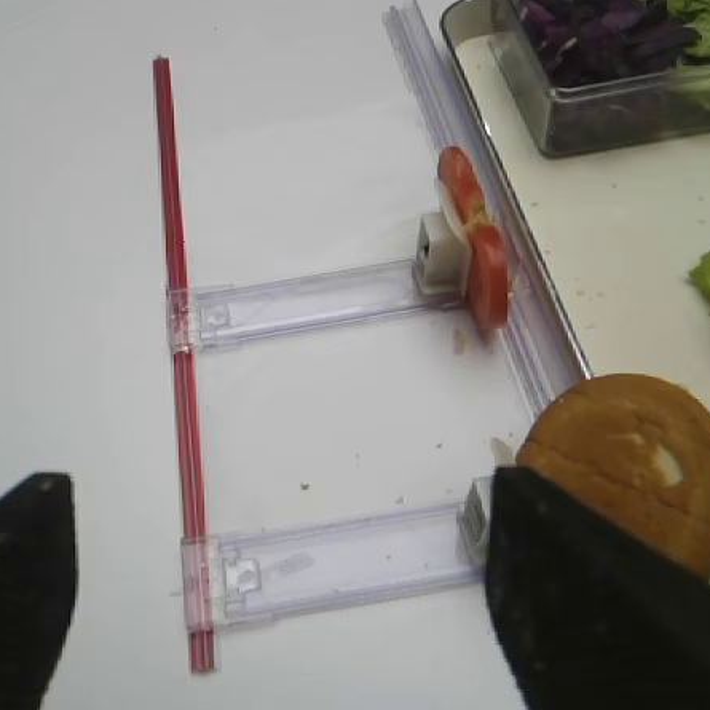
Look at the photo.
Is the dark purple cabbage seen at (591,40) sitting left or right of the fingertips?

Right

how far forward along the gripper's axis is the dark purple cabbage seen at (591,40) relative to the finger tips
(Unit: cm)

40.0 centimeters

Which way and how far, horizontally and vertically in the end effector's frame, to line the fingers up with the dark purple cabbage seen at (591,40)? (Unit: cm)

Right: 19.1 centimeters, then up: 6.6 centimeters

